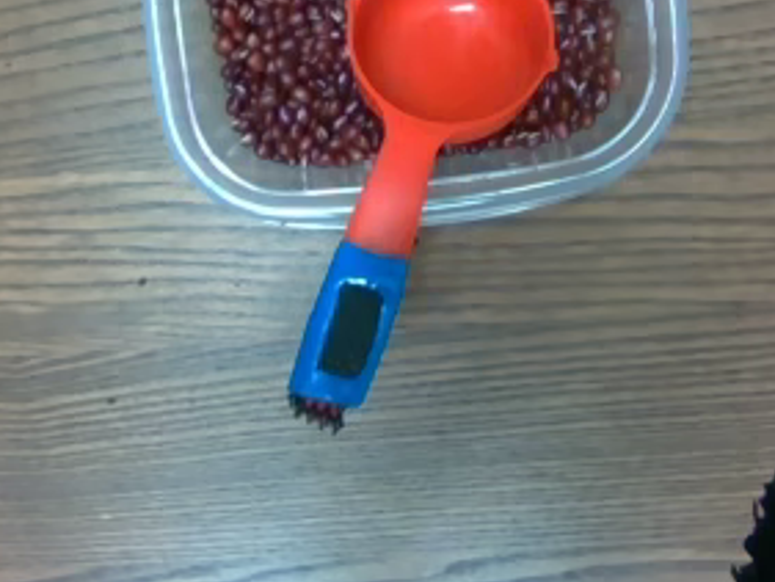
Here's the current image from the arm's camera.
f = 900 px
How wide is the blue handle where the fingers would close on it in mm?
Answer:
Just about 22 millimetres.
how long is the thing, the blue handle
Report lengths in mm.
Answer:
44 millimetres end to end.
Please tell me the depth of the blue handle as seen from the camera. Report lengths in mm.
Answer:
About 256 millimetres.
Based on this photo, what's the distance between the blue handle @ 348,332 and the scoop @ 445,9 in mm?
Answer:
About 107 millimetres, straight-line.
